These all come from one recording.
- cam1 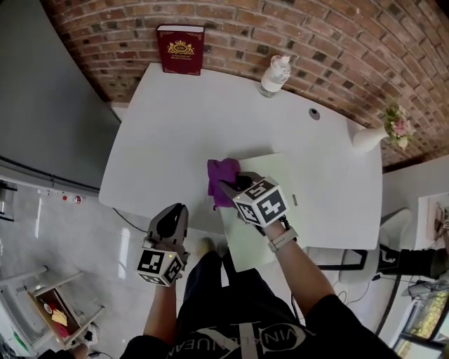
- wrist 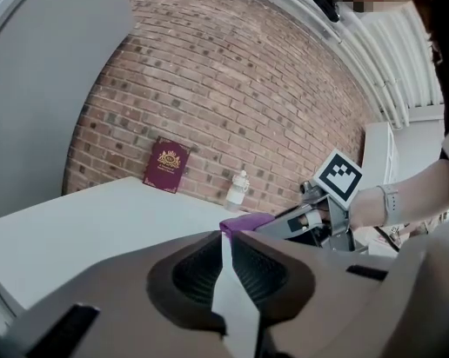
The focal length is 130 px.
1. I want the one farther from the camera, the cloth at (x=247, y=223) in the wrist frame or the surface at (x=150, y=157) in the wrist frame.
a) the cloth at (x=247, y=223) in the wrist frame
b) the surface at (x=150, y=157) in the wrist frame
b
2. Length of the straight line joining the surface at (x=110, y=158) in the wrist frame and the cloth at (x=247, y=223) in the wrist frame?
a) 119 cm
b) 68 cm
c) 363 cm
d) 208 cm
b
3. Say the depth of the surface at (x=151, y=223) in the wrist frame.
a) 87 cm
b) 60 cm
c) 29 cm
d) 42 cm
c
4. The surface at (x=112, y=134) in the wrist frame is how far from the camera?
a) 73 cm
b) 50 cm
b
